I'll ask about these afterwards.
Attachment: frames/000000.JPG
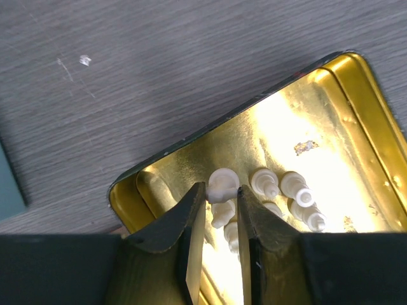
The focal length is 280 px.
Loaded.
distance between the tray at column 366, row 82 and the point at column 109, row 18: 18.2 cm
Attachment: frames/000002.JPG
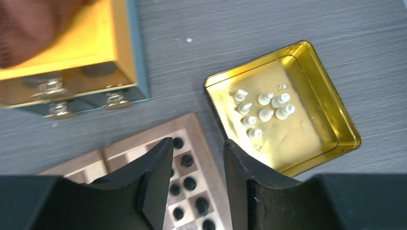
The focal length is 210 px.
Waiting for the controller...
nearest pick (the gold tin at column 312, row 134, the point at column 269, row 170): the point at column 269, row 170
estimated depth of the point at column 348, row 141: 29.6 cm
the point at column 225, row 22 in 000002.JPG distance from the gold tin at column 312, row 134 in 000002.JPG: 23.9 cm
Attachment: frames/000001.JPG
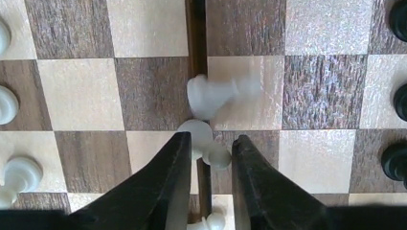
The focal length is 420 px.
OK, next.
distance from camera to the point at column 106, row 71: 15.5 cm
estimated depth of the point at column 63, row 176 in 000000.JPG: 22.3 cm
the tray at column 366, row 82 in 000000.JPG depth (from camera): 15.3 cm
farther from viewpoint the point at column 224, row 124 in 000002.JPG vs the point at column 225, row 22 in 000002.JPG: the point at column 225, row 22 in 000002.JPG
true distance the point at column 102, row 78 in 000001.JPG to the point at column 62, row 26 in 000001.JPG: 2.3 cm
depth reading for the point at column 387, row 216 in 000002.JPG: 3.0 cm
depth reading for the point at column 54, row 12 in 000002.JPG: 18.3 cm
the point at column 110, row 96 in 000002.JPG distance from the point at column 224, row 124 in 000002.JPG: 16.3 cm
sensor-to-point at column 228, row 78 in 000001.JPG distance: 15.4 cm
